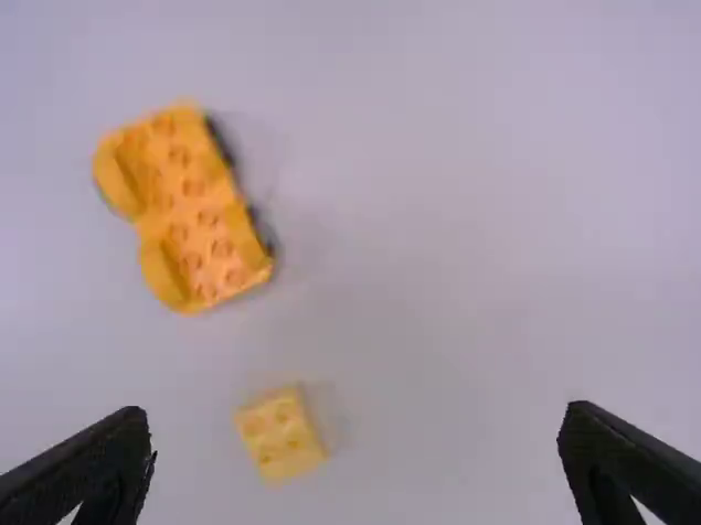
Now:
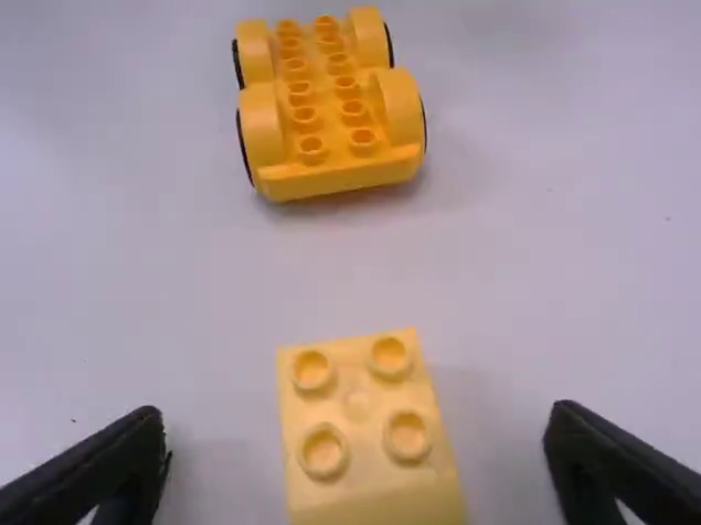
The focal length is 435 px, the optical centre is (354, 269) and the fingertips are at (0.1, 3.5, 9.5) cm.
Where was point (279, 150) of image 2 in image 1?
[180, 297]
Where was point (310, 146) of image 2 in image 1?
[199, 285]
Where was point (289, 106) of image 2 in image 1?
[172, 254]
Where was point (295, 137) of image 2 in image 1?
[186, 280]
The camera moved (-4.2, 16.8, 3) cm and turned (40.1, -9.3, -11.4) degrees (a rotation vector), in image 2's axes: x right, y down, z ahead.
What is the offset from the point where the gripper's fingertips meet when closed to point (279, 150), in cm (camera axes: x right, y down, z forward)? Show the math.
Match in image 1: (180, 297)
Lens distortion: small
Without the rotation = (180, 297) rotated by (-40.1, 9.3, 11.4) degrees = (179, 623)
Disparity in y = 623 − 150 = 473 px
Pixels from centre = 623 − 269 = 354 px
Depth = (focal length × move down − pixels from centre × move ahead) / disparity = (435 × 16.8 − 354 × 3) / 473 = (7308 − 1062) / 473 = 6246 / 473 = 13.2 cm
Right of the camera = (x − centre x) × depth / focal length = (279 − 354) × 13.2 / 435 = -2.3 cm
Down from the camera = (y − centre y) × depth / focal length = (150 − 269) × 13.2 / 435 = -3.6 cm
From the fingertips = (right, down, depth) − fingertips = (-2.3, -3.6, 13.2) − (0.1, 3.5, 9.5) = (-2.4, -7.1, 3.7) cm
Would closing now pinch that exact spot? no
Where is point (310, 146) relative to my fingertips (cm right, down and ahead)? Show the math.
Match in image 1: (199, 285)
Lens distortion: small
Without the rotation = (199, 285) rotated by (-40.1, 9.3, 11.4) degrees = (207, 611)
Disparity in y = 611 − 146 = 465 px
Pixels from centre = 611 − 269 = 342 px
Depth = (focal length × move down − pixels from centre × move ahead) / disparity = (435 × 16.8 − 342 × 3) / 465 = (7308 − 1026) / 465 = 6282 / 465 = 13.5 cm
Right of the camera = (x − centre x) × depth / focal length = (310 − 354) × 13.5 / 435 = -1.4 cm
Down from the camera = (y − centre y) × depth / focal length = (146 − 269) × 13.5 / 435 = -3.8 cm
From the fingertips = (right, down, depth) − fingertips = (-1.4, -3.8, 13.5) − (0.1, 3.5, 9.5) = (-1.5, -7.3, 4.0) cm
Would closing now pinch that exact spot? no
